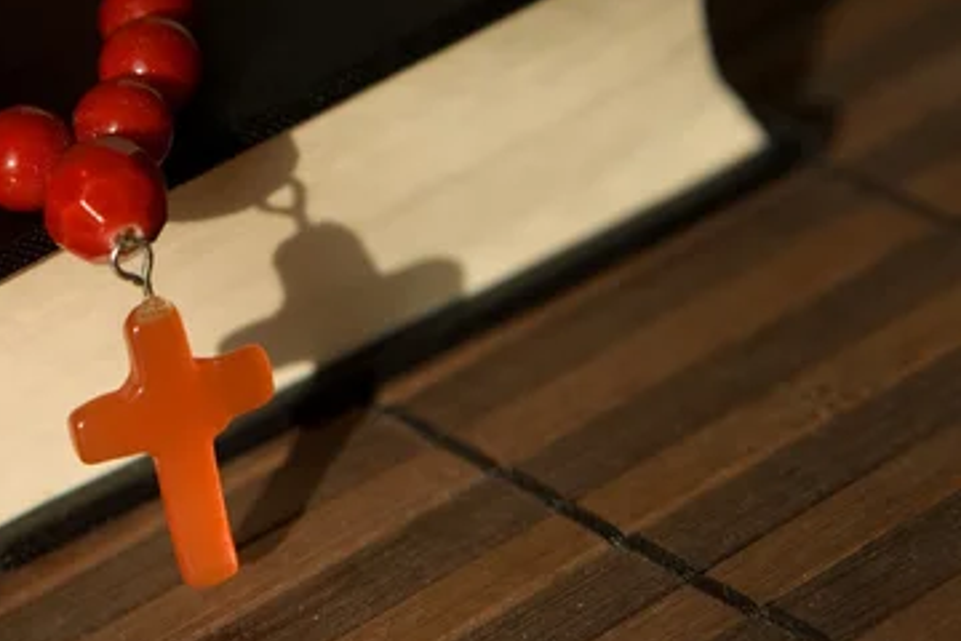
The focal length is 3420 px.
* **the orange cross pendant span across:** 18 mm
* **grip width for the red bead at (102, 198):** 11 mm
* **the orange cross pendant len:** 26 mm
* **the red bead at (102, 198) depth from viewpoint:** 293 mm
